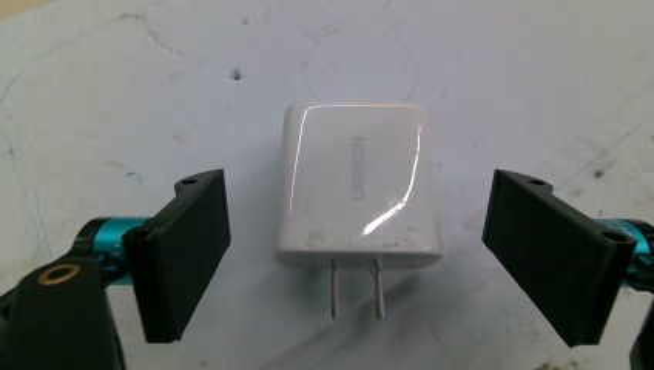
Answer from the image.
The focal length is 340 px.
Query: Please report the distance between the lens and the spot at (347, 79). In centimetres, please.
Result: 14.3 cm
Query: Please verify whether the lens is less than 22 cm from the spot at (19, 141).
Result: yes
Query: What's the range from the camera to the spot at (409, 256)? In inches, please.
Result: 3.5 in
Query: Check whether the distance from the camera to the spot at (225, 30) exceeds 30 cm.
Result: no
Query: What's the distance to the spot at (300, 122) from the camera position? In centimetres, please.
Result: 10.1 cm
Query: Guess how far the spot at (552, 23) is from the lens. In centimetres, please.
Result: 15.5 cm
